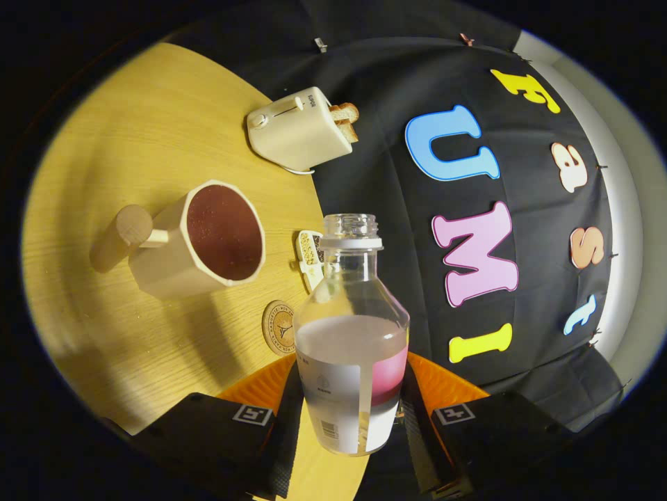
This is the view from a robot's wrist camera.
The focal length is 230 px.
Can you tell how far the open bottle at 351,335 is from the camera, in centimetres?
around 9.1cm
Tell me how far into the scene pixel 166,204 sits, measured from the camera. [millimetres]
around 183mm
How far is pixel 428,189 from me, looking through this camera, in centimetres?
around 65.9cm
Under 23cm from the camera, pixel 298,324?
yes
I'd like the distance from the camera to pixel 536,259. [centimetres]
around 58.8cm
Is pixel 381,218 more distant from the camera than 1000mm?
no
